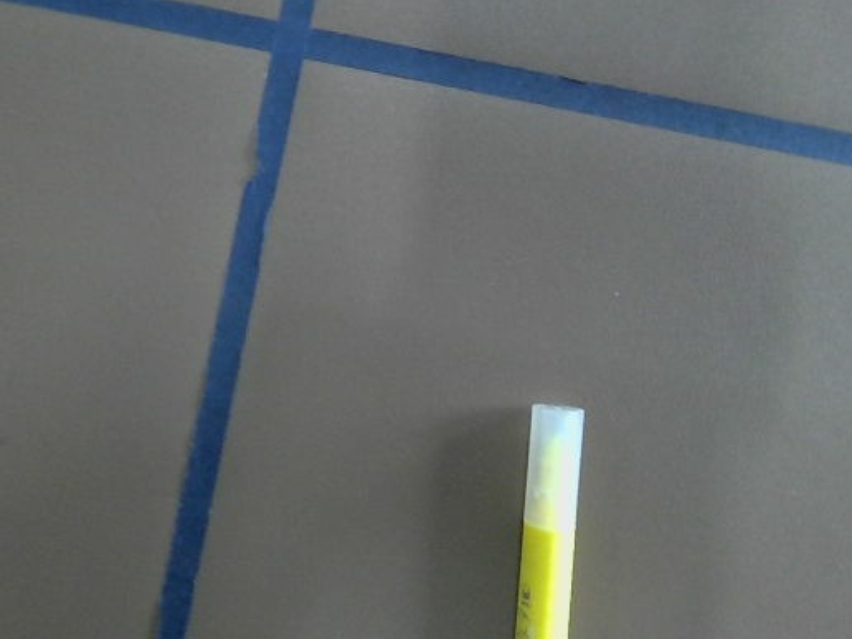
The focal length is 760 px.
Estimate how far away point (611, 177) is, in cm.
24.2
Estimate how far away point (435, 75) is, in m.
0.24
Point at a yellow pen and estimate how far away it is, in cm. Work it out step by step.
Location: (552, 481)
Endpoints: (522, 557), (571, 561)
Apparent span = sqrt((571 - 522)^2 + (561 - 557)^2) = 49 px
Real span: about 1.5 cm
Depth = focal length * real span / apparent span = 760 * 1.5 / 49 = 23.3 cm
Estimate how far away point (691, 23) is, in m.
0.24
